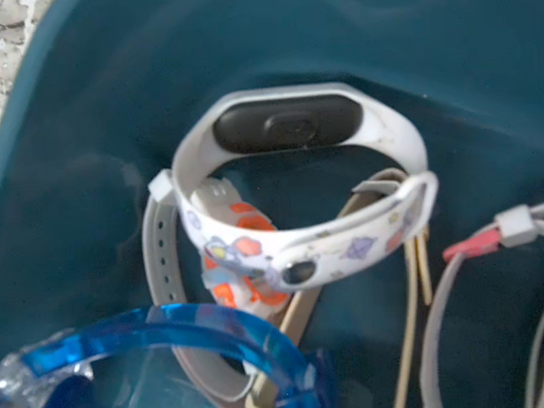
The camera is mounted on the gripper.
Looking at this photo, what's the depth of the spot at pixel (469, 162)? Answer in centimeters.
Roughly 13.4 cm from the viewpoint.
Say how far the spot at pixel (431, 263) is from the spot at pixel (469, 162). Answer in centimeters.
Around 3.1 cm.
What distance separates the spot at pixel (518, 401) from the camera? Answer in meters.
Somewhere near 0.124 m.
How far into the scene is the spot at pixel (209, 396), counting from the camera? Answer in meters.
Approximately 0.138 m.
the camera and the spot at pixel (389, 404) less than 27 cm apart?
yes
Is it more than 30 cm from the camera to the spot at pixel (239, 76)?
no
